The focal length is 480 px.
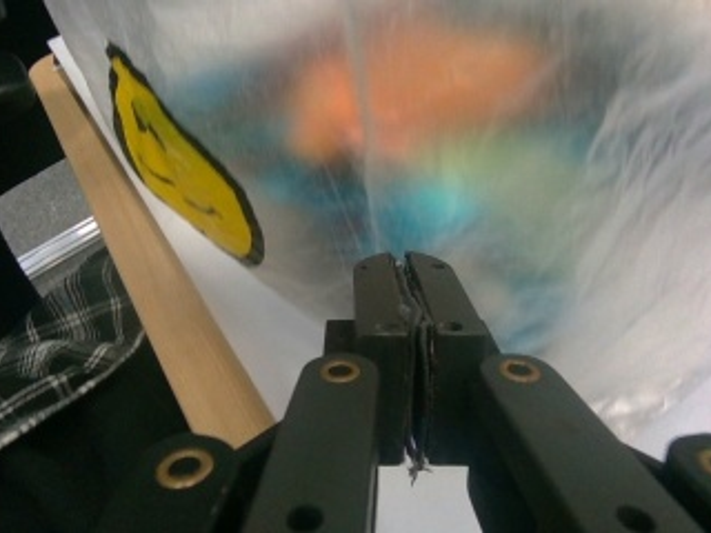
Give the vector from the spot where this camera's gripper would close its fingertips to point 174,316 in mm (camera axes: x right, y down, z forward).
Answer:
(-104, 20, 140)

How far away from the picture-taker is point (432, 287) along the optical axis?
0.095m

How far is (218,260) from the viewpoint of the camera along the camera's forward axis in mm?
252

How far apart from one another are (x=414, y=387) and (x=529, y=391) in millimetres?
21

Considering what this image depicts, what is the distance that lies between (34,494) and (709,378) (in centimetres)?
30.3

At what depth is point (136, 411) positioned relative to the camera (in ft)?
0.927

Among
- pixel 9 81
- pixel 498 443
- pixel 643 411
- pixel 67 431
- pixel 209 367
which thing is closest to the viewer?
pixel 498 443

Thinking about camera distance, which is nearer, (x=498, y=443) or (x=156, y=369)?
(x=498, y=443)

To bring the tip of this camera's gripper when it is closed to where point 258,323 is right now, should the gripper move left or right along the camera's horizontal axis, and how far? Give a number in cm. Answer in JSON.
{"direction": "left", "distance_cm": 5.4}

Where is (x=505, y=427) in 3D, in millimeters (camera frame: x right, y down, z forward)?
(19, 20, 61)

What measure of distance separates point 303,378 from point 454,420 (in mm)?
27

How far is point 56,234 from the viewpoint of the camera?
4.029ft

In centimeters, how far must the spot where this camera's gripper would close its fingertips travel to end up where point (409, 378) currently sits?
3.4

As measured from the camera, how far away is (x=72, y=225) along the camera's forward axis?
124.1 cm

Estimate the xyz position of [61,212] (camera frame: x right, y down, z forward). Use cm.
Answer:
(-78.1, -14.4, 127.6)

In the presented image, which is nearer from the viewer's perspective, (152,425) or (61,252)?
(152,425)

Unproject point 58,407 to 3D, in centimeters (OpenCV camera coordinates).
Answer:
(-16.8, 8.0, 27.2)

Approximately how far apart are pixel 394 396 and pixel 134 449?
0.241m

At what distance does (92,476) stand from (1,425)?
57mm

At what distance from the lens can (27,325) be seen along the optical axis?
0.387 m

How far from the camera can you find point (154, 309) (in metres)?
0.257

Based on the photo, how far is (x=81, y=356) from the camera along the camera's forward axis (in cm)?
32.3

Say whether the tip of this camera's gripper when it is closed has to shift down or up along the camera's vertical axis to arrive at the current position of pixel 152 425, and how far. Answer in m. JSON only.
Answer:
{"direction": "down", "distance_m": 0.085}

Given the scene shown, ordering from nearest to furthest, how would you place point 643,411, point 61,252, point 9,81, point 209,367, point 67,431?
point 643,411 < point 209,367 < point 67,431 < point 9,81 < point 61,252

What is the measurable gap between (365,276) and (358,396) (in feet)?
0.131

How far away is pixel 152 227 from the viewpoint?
0.947ft

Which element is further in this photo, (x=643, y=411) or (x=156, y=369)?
(x=156, y=369)
